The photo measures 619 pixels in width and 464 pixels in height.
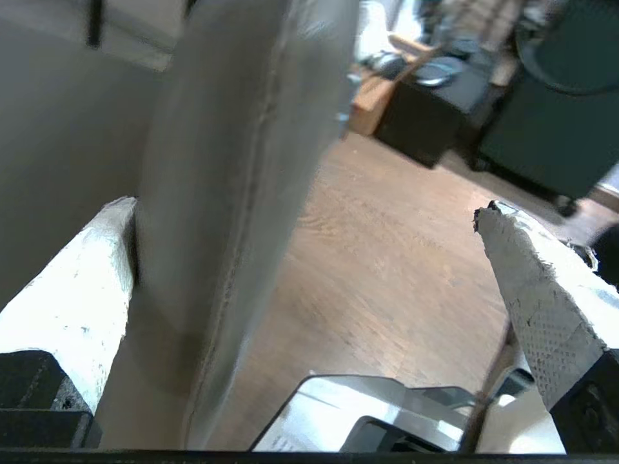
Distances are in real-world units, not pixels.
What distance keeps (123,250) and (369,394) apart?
1.820 ft

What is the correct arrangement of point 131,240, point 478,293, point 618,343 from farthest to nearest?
1. point 478,293
2. point 131,240
3. point 618,343

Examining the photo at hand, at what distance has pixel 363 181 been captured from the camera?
1.383 meters

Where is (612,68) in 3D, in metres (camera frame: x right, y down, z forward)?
(0.871, -0.472, 1.265)

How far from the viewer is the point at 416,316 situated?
1093 millimetres

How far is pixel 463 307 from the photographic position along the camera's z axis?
45.99 inches

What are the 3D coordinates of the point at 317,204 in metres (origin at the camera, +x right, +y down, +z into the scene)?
(0.020, -0.080, 1.230)

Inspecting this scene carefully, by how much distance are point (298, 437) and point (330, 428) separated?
0.142ft

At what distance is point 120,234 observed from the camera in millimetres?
106

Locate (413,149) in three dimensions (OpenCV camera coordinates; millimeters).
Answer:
(376, -301, 1561)

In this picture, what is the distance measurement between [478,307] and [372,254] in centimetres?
32.8

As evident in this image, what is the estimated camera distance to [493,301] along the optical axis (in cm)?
122.2

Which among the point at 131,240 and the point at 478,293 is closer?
the point at 131,240

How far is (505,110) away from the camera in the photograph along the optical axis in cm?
146.2

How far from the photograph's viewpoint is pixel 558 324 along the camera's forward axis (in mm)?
96

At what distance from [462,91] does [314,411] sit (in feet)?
4.204

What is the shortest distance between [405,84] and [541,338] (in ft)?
4.815

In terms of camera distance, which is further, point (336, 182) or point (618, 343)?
point (336, 182)

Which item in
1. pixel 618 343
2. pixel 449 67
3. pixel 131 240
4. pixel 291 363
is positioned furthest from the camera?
pixel 449 67

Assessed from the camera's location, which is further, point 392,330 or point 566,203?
point 566,203

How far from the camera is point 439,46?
1.745m

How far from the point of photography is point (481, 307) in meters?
1.193

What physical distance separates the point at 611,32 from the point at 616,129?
0.958ft
